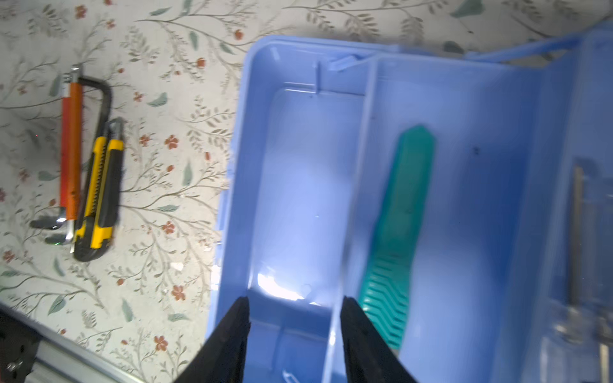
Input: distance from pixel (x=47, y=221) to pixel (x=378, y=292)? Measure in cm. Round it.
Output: The direct distance between pixel (x=47, y=221) and pixel (x=378, y=292) works out to 40 cm.
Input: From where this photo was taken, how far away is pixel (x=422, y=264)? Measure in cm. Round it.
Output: The distance between the lens and pixel (x=422, y=264) is 15 cm.
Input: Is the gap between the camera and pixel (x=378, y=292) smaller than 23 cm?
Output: yes
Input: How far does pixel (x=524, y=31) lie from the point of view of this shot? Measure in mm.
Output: Pixel (x=524, y=31) lies at roughly 212 mm from the camera.
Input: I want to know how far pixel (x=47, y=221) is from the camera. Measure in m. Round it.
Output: The depth of pixel (x=47, y=221) is 0.28 m.
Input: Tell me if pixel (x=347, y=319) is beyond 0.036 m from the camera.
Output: yes
